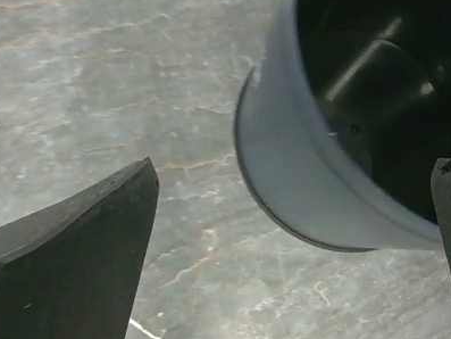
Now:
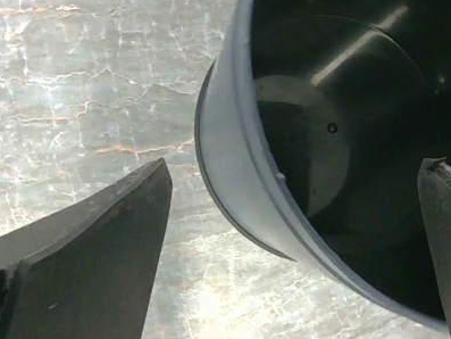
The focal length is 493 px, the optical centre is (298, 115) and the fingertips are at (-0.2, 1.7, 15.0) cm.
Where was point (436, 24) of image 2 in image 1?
[433, 26]
